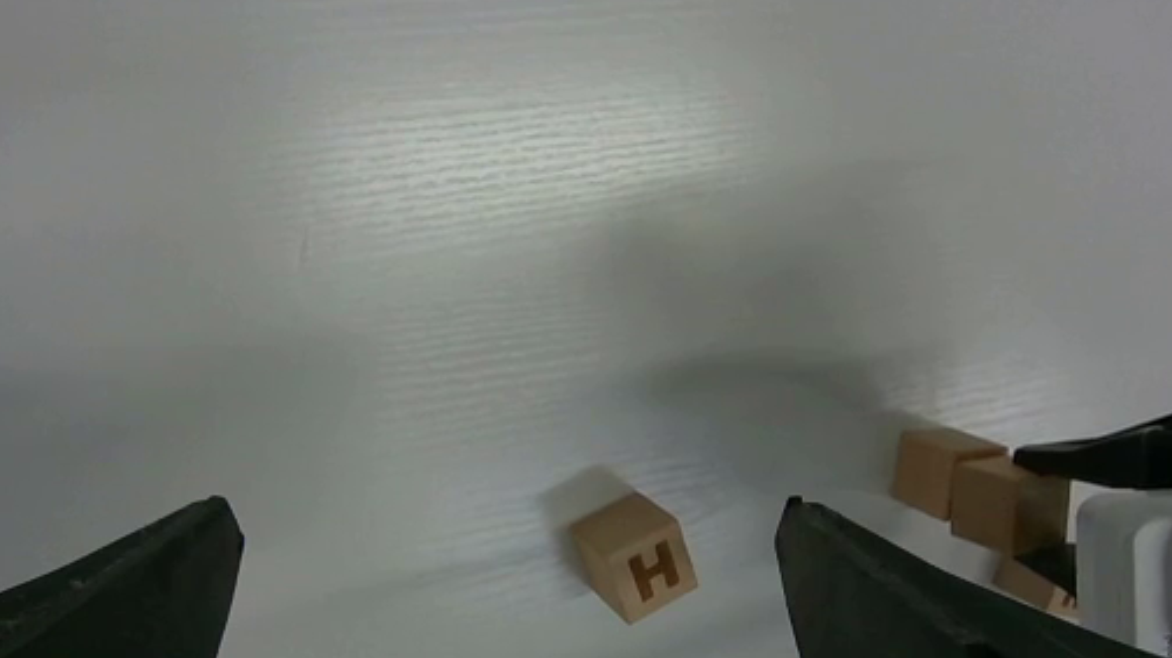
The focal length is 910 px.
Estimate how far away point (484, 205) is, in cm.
28.7
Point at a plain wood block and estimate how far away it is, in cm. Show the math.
Pixel: (1008, 510)
Endpoints: (1010, 461), (1010, 554)
Size in the image = 554 - 461 = 93 px
Real size ~ 3.5 cm
Distance from the camera = focal length * real size / size in the image = 910 * 3.5 / 93 = 34.2 cm
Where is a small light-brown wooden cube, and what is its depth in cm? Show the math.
Pixel: (631, 545)
Endpoints: (610, 507), (662, 606)
Size in the image = sqrt((662 - 610)**2 + (606 - 507)**2) = 112 px
Real size ~ 3.9 cm
Distance from the camera = focal length * real size / size in the image = 910 * 3.9 / 112 = 31.7 cm
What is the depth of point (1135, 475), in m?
0.269
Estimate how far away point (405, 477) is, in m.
0.299
